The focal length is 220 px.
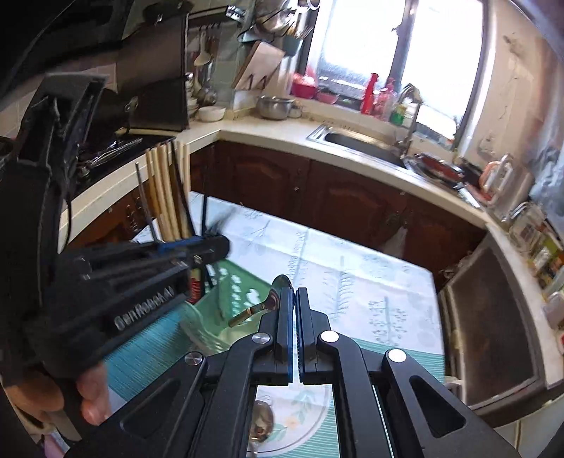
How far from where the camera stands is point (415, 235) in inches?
28.66

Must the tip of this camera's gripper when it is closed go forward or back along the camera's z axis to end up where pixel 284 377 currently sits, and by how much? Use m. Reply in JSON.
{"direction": "back", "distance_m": 0.062}

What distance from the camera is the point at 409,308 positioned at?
37.5cm

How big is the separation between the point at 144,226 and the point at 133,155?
0.20 metres

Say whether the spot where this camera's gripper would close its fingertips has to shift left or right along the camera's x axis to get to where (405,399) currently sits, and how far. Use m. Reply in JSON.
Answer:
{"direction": "right", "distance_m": 0.034}

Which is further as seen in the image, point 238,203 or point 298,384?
point 238,203

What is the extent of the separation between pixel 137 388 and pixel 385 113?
1.39 metres

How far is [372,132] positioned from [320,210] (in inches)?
24.66

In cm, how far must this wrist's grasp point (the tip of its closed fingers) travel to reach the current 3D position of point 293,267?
27.8

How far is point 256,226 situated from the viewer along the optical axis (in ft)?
1.56

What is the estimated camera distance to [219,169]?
0.79m

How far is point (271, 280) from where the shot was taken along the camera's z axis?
37.5 centimetres

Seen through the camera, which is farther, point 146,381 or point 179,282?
point 146,381

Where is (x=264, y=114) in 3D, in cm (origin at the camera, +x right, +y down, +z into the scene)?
(-12.1, -59.3, 87.8)

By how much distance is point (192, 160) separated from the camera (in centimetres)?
62.5

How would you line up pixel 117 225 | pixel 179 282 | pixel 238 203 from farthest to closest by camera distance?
pixel 238 203, pixel 117 225, pixel 179 282

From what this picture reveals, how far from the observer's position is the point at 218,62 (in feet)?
2.13

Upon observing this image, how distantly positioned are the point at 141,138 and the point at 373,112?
1.11 meters

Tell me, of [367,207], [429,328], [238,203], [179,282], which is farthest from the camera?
[238,203]

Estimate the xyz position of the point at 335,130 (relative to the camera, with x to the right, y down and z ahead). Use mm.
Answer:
(231, -573, 985)

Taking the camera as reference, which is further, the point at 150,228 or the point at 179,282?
the point at 150,228

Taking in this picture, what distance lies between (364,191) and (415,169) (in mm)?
304

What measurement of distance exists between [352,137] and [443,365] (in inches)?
39.19

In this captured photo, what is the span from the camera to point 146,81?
0.49m

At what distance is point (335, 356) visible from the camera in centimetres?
7.1

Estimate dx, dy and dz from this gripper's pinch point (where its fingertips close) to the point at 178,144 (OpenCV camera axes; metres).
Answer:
(-0.115, -0.136, 0.056)

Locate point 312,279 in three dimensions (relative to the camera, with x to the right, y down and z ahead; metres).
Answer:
(0.040, 0.067, 0.392)
